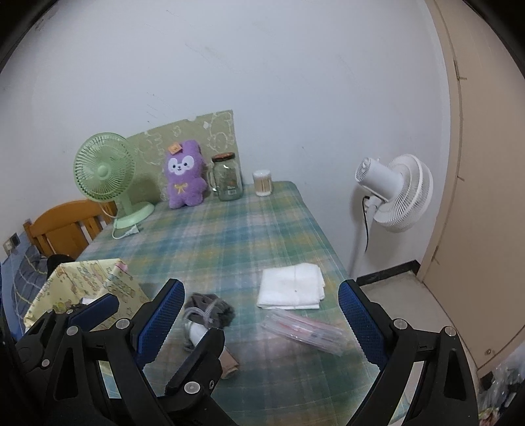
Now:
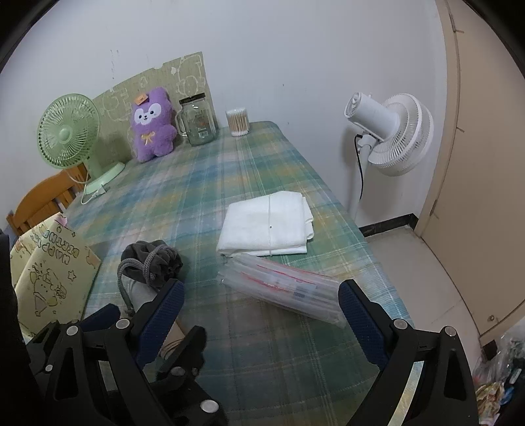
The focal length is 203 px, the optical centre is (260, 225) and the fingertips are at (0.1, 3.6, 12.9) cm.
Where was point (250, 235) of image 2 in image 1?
[281, 295]
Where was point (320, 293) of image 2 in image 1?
[327, 335]
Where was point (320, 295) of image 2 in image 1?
[327, 336]
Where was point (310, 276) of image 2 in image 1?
[321, 324]
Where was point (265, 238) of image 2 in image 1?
[292, 298]
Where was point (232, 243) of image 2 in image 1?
[268, 301]
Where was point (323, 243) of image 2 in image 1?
[330, 301]
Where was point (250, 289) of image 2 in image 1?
[282, 331]
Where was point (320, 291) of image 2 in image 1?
[327, 334]
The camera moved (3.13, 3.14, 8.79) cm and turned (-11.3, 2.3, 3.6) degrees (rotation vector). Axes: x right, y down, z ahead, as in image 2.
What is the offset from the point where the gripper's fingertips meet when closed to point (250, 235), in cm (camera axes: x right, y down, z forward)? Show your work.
In image 1: (281, 295)
Lens distortion: small
Without the rotation = (281, 295) rotated by (11.3, -2.3, -3.6) degrees = (275, 251)
Parallax in x = 275 - 250 = 25 px
Pixels from centre = 275 - 260 = 15 px
Depth = (focal length * move right - pixels from centre * move ahead) / parallax = (203 * 3.13 - 15 * 8.79) / 25 = (635.39 - 131.85) / 25 = 503.54 / 25 = 20.1 cm
Right of the camera = (x - centre x) * depth / focal length = (250 - 260) * 20.1 / 203 = -1.0 cm
Down from the camera = (y - centre y) * depth / focal length = (235 - 225) * 20.1 / 203 = 1.0 cm
From the fingertips = (right, down, depth) - fingertips = (-1.0, 1.0, 20.1) - (0.1, 3.6, 12.9) = (-1.1, -2.6, 7.2) cm
If I closed now, would that point be between the fingertips? no
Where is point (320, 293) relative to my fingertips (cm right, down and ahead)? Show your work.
In image 1: (327, 335)
Lens distortion: too large to triangulate
Depth by eye: about 14.1 cm
Right of the camera: about 4.5 cm
Down from the camera: about 5.1 cm
From the fingertips = (right, down, depth) - fingertips = (4.5, 5.1, 14.1) - (0.1, 3.6, 12.9) = (4.4, 1.5, 1.2) cm
If I closed now, would that point be between the fingertips? maybe
